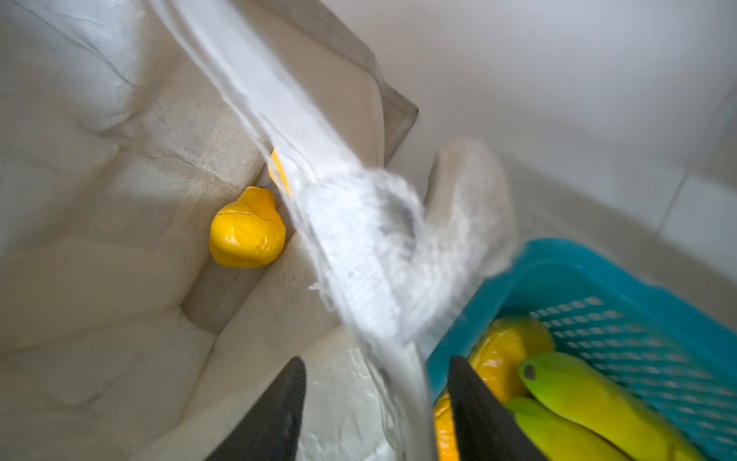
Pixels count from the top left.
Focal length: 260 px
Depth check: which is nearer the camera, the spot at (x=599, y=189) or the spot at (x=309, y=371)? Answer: The spot at (x=309, y=371).
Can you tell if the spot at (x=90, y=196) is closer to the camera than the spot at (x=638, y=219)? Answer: Yes.
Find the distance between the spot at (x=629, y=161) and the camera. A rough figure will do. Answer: 24 centimetres.
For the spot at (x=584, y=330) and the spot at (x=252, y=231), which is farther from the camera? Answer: The spot at (x=252, y=231).
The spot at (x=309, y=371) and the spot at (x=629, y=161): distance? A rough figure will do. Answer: 33 centimetres.
